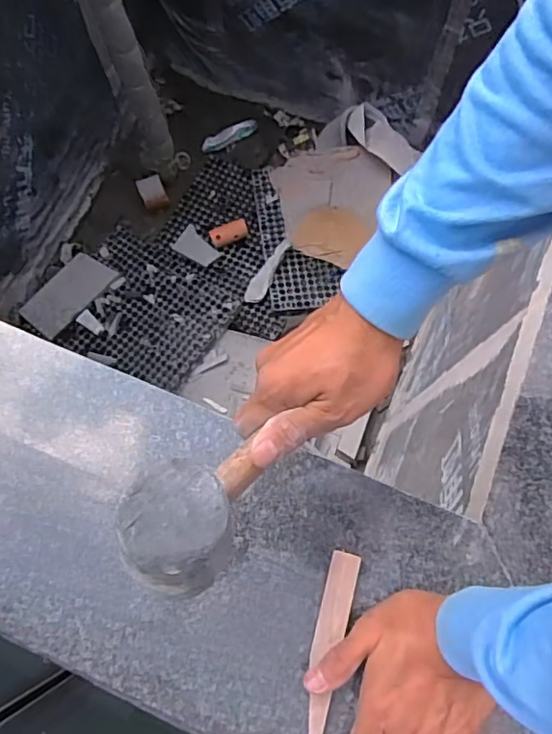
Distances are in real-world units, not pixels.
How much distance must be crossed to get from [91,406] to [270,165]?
1530mm

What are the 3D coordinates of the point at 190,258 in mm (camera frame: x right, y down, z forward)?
(-267, -339, 1741)

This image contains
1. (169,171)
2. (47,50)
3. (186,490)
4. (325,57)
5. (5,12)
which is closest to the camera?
(186,490)

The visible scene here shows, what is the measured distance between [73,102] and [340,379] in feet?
5.379

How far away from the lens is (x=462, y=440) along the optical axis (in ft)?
2.320

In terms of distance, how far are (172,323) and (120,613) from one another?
1.263 m

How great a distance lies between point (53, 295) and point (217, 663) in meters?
1.485

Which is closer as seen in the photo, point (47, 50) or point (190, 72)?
point (47, 50)

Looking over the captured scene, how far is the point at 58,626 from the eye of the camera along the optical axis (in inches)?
16.87

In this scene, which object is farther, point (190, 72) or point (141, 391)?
point (190, 72)

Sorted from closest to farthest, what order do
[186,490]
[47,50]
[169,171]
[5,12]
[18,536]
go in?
[186,490] < [18,536] < [5,12] < [47,50] < [169,171]

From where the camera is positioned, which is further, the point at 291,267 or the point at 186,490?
the point at 291,267

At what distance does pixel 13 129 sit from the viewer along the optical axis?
1409 mm

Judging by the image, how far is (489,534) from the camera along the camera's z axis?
0.441 metres

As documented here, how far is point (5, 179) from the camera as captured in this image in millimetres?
1450

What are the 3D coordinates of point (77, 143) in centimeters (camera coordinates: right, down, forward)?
(-60.5, -68.1, 170.7)

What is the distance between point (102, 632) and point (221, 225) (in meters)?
1.498

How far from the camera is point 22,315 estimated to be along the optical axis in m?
1.676

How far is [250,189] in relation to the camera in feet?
5.912

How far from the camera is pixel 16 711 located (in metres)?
0.710

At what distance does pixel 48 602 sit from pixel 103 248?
1.493 metres

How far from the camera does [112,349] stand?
64.01 inches

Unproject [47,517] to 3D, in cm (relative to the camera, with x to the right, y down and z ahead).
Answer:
(-18.5, 12.2, 45.3)
